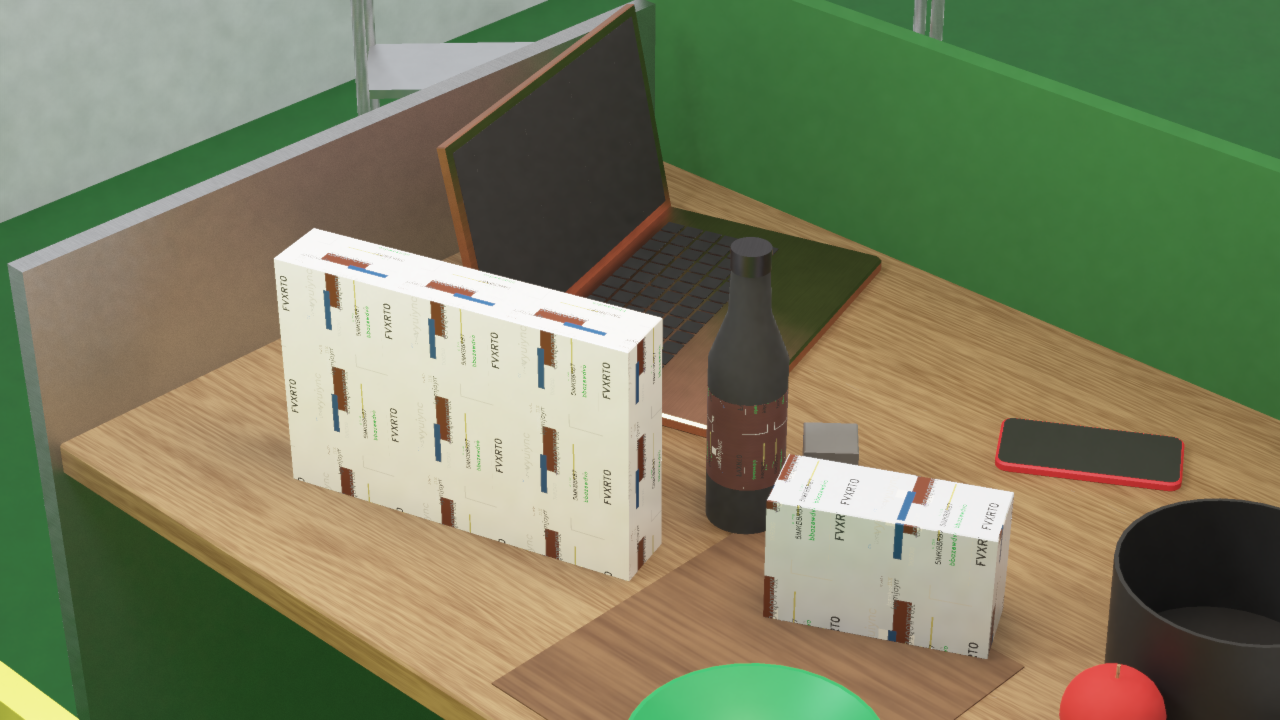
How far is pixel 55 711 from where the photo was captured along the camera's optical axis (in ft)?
4.392

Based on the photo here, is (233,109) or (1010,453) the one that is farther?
(233,109)

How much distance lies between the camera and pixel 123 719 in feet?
6.973

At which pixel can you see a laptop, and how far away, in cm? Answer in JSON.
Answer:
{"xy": [613, 219], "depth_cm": 218.8}

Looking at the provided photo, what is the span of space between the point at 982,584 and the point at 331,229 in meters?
0.700

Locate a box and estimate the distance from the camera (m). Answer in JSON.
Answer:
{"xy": [887, 555], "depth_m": 1.700}

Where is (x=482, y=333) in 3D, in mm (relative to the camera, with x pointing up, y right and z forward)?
(19, -113, 1751)

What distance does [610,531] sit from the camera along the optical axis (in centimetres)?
178.4

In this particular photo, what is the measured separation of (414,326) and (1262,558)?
62.9cm

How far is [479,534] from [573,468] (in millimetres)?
118

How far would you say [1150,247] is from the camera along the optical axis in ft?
6.594

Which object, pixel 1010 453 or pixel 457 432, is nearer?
pixel 457 432

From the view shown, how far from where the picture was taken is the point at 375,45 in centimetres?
360.2

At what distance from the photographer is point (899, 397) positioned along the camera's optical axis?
6.616 feet

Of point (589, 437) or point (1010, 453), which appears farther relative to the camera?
point (1010, 453)

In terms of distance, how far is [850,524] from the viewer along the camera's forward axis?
66.77 inches

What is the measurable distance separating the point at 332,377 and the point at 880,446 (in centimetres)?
44.2

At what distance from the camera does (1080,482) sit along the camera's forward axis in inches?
75.20

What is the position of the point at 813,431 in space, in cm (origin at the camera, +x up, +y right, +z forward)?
(-5.5, 13.4, 189.6)
